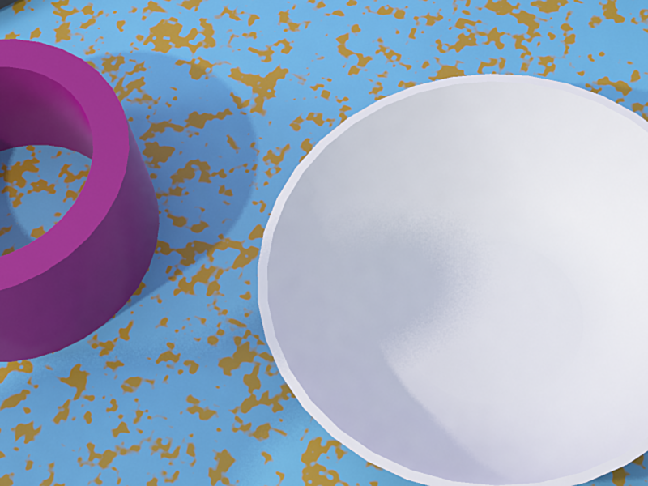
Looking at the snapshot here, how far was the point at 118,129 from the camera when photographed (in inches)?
17.09

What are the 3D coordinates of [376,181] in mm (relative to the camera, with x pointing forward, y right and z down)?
(447, 18, -20)

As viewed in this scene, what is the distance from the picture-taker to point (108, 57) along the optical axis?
510 mm

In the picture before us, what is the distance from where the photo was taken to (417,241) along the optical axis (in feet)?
1.49

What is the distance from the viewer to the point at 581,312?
434mm

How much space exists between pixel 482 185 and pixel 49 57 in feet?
0.50

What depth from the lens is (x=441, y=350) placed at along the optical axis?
433 mm

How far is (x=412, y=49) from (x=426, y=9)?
0.02 m

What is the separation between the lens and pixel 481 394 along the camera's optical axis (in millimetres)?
424

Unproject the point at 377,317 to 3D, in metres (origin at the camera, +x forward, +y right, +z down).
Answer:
(0.440, 0.018, 0.024)

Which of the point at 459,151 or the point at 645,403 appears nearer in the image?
the point at 645,403

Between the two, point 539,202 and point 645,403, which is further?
point 539,202

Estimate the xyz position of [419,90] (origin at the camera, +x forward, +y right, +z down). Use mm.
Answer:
(439, 31, -50)

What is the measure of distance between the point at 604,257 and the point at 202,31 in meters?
0.18

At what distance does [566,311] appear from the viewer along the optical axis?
435 millimetres

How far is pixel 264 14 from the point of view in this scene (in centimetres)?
51.3

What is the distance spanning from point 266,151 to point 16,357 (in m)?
0.12

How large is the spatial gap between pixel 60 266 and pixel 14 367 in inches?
2.15

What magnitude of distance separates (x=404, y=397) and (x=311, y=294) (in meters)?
0.04

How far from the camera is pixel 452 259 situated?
0.45 meters

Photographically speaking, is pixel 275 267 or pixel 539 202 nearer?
pixel 275 267
